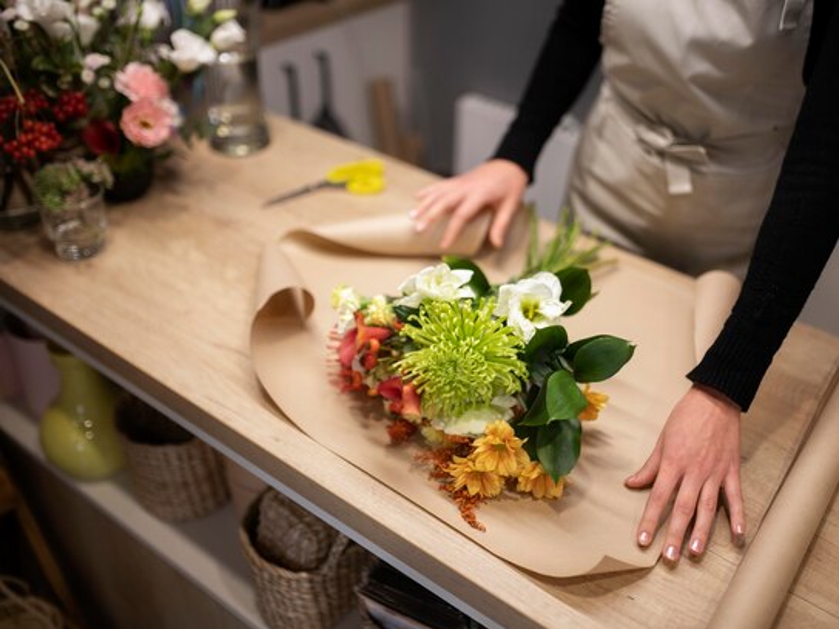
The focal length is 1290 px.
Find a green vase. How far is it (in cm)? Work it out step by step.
Pixel: (80, 423)
Opposite edges: (68, 353), (90, 478)
Span in pixels = sqrt((90 - 68)^2 + (478 - 353)^2) = 127 px
Real span: about 18.8 cm
Depth = focal length * real span / span in pixels = 1290 * 18.8 / 127 = 191.0 cm
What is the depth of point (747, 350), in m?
1.507
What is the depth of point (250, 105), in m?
2.145
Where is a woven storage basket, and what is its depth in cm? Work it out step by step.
Pixel: (304, 588)
Opposite edges: (252, 571), (355, 598)
Span in pixels = sqrt((355 - 252)^2 + (598 - 571)^2) = 106 px
Real span: about 14.2 cm
Depth = focal length * real span / span in pixels = 1290 * 14.2 / 106 = 172.8 cm
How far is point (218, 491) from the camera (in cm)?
192.3
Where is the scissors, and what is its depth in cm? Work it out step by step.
Pixel: (343, 181)
Opposite edges: (262, 204), (384, 171)
Span in pixels = sqrt((384 - 262)^2 + (204 - 171)^2) = 126 px
Real span: about 19.7 cm
Depth = focal length * real span / span in pixels = 1290 * 19.7 / 126 = 201.7 cm
